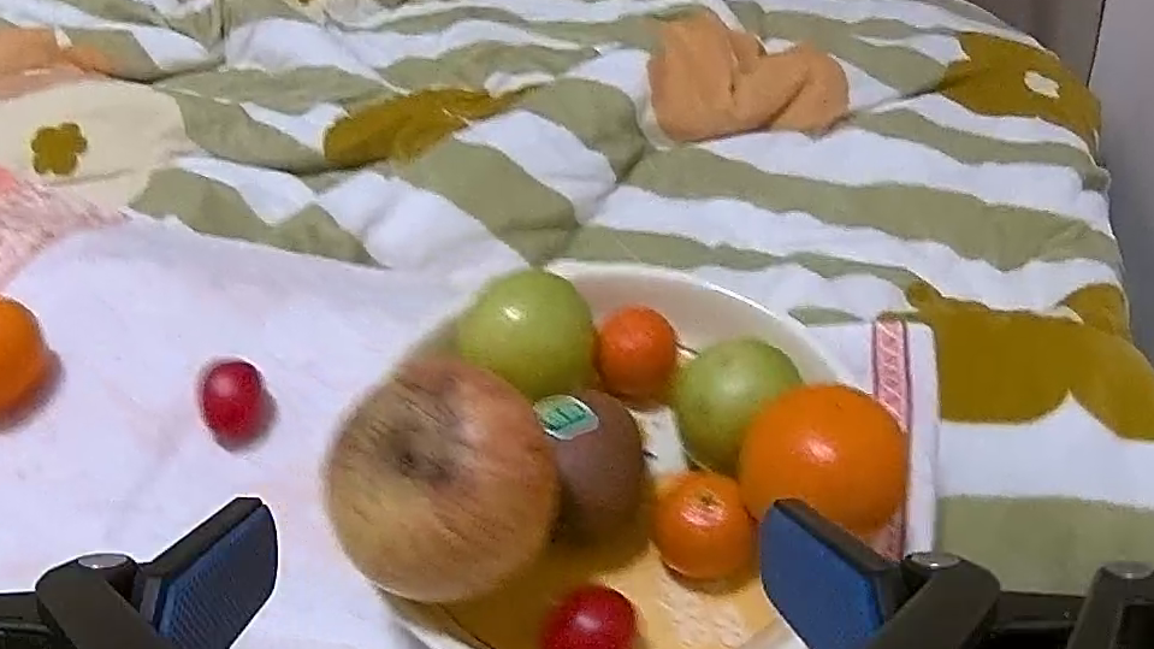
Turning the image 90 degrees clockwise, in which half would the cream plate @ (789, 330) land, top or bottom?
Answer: Bottom
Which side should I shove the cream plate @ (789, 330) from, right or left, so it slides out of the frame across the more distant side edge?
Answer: Right
